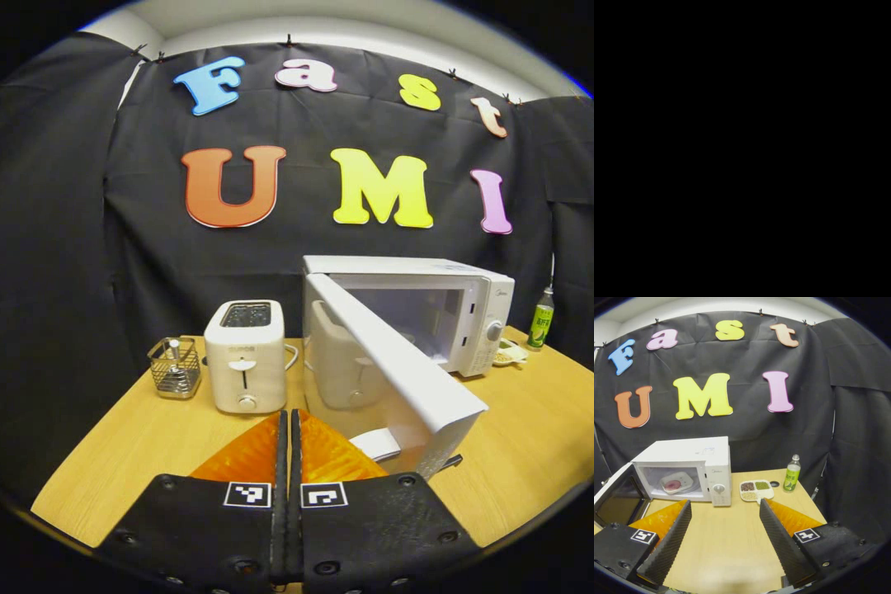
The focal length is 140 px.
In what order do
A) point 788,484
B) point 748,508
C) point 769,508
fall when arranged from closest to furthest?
point 769,508, point 748,508, point 788,484

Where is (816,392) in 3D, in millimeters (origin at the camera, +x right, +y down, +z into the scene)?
(516, -399, 775)

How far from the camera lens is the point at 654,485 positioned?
1.900 ft

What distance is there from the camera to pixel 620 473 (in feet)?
1.200

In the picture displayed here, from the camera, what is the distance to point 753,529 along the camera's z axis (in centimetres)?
42.4

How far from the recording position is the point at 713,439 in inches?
27.68

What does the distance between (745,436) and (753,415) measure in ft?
0.501

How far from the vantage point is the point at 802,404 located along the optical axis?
0.804 m

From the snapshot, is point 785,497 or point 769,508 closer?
point 769,508

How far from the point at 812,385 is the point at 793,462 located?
614 mm

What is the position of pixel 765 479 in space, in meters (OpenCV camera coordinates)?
(0.135, 0.218, 0.758)

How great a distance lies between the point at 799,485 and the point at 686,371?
1.002 meters

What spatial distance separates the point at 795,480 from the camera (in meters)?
0.591

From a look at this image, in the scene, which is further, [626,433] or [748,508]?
[626,433]

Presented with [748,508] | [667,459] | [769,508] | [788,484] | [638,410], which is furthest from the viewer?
[638,410]

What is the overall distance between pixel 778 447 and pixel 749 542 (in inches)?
26.54

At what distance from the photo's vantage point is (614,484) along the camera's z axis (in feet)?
1.012

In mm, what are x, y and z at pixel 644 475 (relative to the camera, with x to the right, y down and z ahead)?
(-437, 157, 496)

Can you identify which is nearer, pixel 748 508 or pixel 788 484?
pixel 748 508

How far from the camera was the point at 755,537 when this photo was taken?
1.274 ft

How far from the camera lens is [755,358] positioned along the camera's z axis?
69.2 cm

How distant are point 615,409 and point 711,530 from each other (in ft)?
3.303

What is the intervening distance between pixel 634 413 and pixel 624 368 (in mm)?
410
